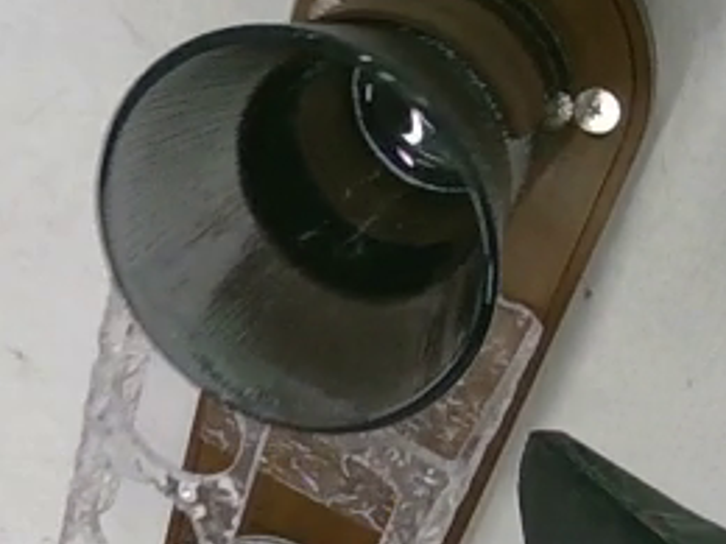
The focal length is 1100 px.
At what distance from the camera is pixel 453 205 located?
0.267 metres

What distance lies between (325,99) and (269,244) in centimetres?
3.6

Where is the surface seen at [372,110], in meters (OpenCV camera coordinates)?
(0.002, -0.039, 0.267)

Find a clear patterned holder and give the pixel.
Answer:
[224, 506]

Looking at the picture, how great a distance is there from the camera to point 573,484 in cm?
12.4

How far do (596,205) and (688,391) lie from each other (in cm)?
7.5

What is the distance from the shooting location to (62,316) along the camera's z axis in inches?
16.64

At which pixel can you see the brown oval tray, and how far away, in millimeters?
(582,171), 299 millimeters

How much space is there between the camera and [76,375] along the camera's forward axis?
43.3 cm

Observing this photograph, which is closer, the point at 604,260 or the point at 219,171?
the point at 219,171

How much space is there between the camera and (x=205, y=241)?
0.791 ft

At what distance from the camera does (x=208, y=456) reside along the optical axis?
28.6 cm

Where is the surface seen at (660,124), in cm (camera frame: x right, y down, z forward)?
(8.1, -4.0, 31.1)

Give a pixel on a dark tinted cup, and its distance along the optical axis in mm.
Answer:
[308, 227], 263 mm

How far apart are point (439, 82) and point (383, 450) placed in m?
0.094

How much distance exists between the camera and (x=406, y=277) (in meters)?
0.255

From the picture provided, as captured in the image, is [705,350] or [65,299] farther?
[65,299]

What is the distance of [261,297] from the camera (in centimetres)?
24.7

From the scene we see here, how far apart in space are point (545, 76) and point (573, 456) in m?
0.159
